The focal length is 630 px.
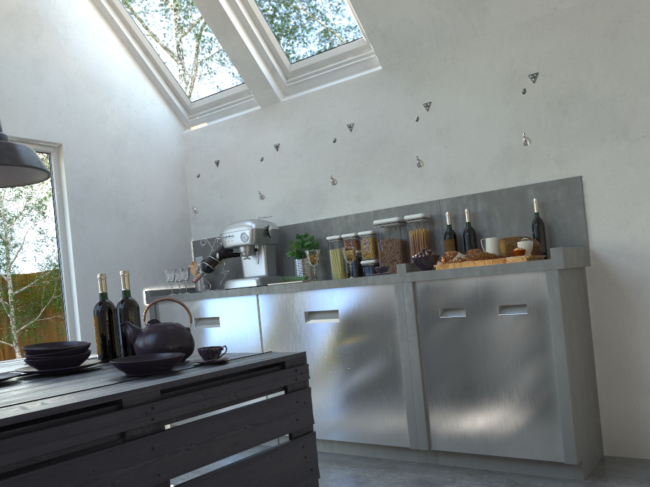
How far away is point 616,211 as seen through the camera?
3.48 metres

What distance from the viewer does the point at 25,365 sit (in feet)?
8.03

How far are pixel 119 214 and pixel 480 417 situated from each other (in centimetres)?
277

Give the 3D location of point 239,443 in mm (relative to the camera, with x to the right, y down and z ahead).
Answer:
(-254, 590, 1808)

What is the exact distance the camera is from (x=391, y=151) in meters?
4.14

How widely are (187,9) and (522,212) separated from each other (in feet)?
8.58

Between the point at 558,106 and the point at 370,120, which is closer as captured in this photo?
the point at 558,106

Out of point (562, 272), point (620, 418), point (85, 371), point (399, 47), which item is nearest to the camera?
point (85, 371)

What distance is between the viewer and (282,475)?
195 centimetres

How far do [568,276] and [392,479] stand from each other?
1326 millimetres

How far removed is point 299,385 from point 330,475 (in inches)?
56.8

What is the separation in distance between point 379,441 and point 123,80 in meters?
3.14

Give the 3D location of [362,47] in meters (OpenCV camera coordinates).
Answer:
(0.24, -1.26, 4.28)

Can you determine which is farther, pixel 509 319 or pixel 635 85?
pixel 635 85

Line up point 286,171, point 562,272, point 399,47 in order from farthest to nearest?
1. point 286,171
2. point 399,47
3. point 562,272

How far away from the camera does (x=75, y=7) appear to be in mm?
4366

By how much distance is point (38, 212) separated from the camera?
156 inches

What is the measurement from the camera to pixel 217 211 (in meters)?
4.92

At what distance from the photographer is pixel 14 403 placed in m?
1.45

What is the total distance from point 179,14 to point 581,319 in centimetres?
325

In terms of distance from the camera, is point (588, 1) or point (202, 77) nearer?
point (588, 1)

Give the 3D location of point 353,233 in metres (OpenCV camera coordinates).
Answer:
(0.18, -0.06, 4.11)

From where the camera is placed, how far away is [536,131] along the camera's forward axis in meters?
3.69
